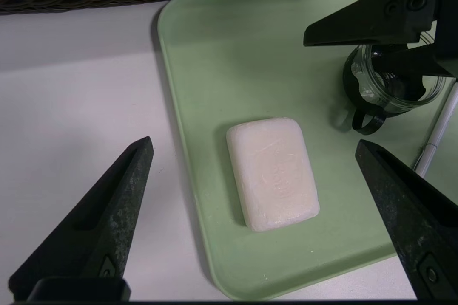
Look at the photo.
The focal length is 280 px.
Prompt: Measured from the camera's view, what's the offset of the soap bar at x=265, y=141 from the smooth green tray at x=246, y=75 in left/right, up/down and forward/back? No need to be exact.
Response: Right 1 centimetre, down 6 centimetres, back 4 centimetres

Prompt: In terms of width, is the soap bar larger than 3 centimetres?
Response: Yes

